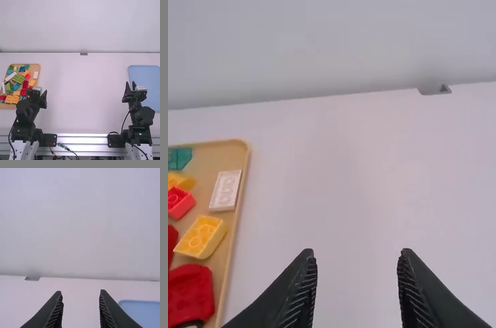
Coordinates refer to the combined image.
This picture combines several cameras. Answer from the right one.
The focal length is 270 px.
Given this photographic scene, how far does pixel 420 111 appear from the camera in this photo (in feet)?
1.62

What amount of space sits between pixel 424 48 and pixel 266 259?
48.1 cm

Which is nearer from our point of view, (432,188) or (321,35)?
(432,188)

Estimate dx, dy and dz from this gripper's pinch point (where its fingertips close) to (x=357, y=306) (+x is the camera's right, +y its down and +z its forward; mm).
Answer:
(18, 110, 175)

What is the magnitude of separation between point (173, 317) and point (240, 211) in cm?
13.7

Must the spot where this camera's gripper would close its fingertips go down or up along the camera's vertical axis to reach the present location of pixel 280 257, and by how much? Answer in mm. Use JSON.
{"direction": "down", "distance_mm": 73}

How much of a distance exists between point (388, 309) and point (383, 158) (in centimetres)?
21.6

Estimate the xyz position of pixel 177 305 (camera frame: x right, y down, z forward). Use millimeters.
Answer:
(-142, 132, 257)

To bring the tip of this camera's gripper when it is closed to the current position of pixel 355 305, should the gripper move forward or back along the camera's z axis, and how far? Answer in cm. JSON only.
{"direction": "forward", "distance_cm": 17.5}

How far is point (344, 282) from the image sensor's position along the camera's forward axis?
0.940 feet

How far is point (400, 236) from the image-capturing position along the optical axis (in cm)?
31.8

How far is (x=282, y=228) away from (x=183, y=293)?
11.9cm

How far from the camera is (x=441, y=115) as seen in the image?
1.578 feet

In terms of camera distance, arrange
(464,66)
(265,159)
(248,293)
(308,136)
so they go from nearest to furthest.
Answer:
1. (248,293)
2. (265,159)
3. (308,136)
4. (464,66)

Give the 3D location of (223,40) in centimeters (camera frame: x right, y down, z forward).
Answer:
(-19.3, -22.0, 49.3)

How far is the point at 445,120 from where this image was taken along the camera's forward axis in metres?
0.47

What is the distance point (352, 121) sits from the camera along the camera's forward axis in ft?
1.59

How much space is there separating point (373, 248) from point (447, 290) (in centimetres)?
26.0

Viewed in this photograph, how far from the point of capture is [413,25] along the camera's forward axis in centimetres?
49.2

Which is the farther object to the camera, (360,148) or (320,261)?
(360,148)

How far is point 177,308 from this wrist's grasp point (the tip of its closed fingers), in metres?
0.24

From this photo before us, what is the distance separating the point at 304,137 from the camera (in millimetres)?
461

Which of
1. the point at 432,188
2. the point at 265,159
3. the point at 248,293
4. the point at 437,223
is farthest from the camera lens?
the point at 265,159

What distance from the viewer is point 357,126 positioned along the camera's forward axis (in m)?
0.47

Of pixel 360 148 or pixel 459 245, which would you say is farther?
pixel 360 148

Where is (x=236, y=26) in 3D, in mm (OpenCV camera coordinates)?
(-165, -239, 479)

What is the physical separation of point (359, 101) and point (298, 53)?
14.8 centimetres
